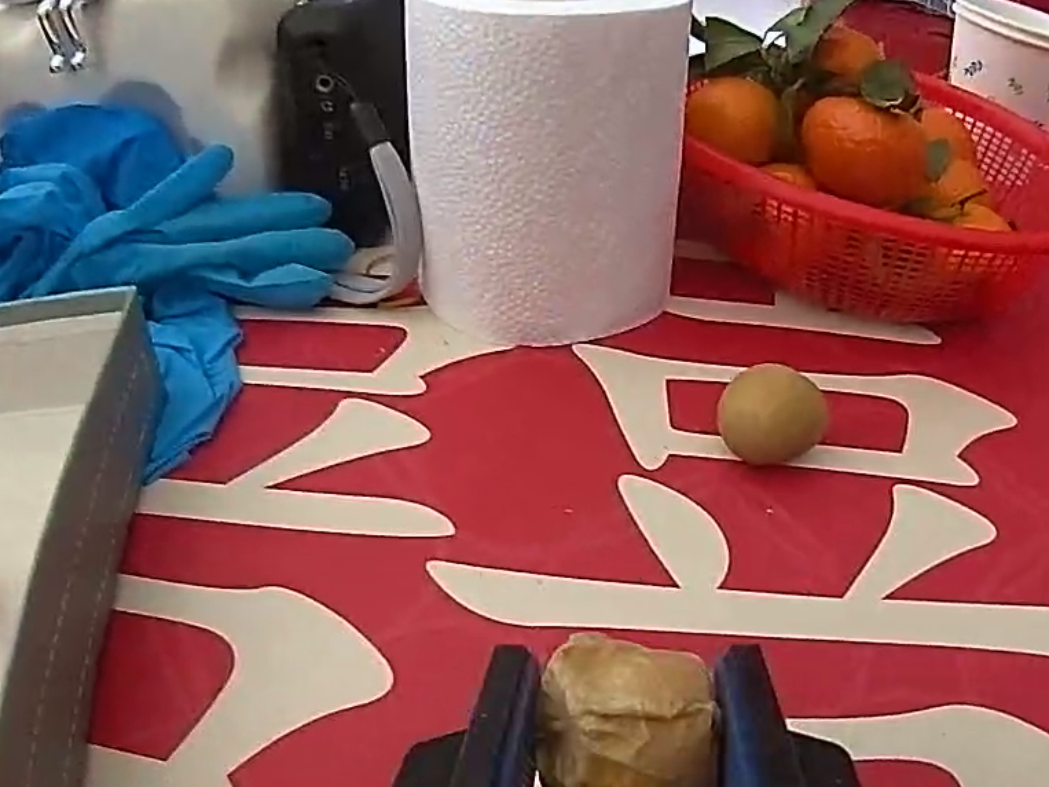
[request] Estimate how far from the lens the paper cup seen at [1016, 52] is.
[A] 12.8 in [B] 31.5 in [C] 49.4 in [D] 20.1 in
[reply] A
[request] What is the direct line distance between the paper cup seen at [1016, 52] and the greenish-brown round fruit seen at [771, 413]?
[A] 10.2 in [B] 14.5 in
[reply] A
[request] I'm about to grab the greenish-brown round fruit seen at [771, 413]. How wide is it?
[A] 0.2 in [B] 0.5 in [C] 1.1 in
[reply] C
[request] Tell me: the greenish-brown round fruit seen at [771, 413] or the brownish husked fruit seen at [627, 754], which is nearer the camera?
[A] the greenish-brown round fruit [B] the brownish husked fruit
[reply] B
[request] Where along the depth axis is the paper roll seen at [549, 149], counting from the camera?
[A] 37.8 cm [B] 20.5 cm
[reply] B
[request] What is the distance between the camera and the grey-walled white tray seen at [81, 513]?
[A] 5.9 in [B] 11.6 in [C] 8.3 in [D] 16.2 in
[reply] A
